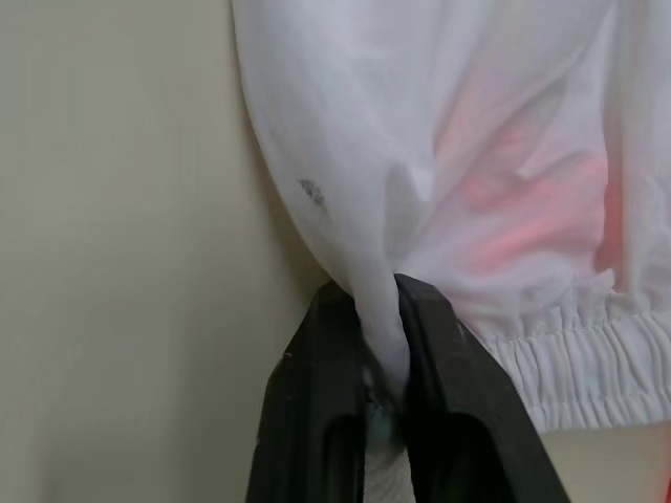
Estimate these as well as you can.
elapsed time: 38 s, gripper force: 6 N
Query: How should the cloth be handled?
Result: Gently, without pulling hard
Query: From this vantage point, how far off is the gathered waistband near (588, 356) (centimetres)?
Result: 9.2cm
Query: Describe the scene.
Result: Two black gripper fingers pinch a fold of thin white fabric with a gathered, elastic-looking edge. A reddish color shows on or through part of the cloth, and there is a small dark mark on it. The background is a plain, pale surface.
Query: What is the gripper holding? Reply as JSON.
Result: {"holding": "white fabric"}
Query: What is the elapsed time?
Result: 38 s
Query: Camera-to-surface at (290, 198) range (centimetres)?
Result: 7.9cm
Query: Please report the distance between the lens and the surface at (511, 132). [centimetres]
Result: 9.7cm
